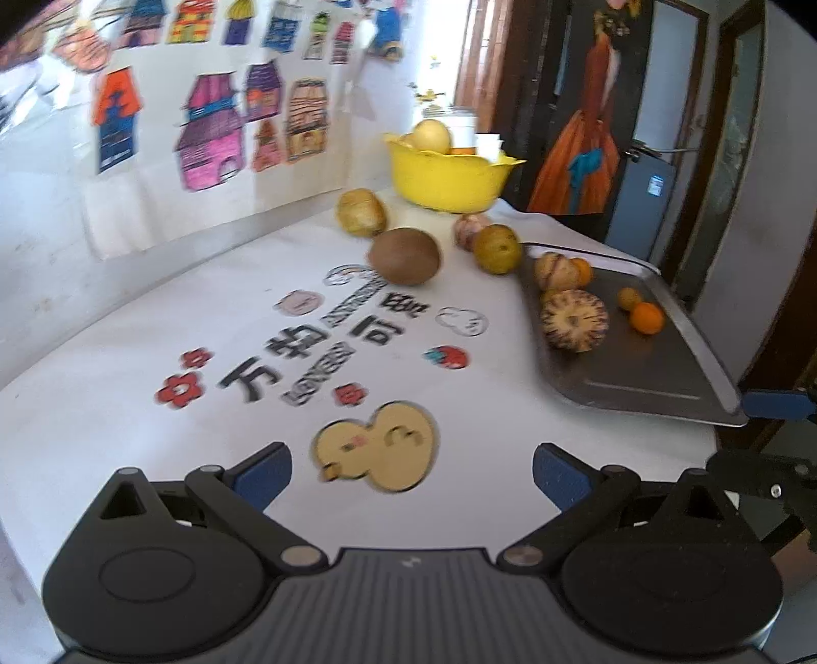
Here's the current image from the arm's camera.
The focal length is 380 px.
- Would a coin placed midway between the small brownish fruit at (404, 257) and the small orange at (648, 319) be on the left of the small orange at (648, 319) in the photo?
= yes
- A person faces the camera. To push the small yellow fruit at (498, 250) toward the small orange at (648, 319), which way should they slide it, their left or right?
= left
